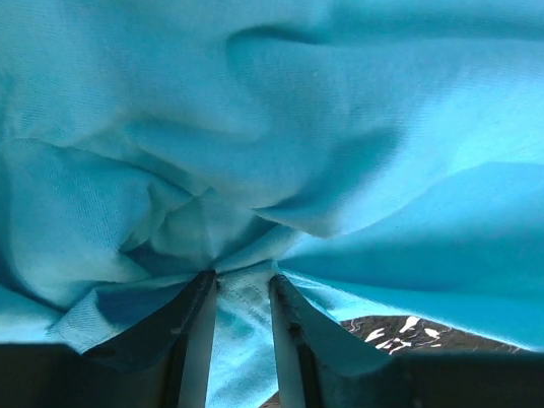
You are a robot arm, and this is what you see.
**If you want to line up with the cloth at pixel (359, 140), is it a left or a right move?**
Right

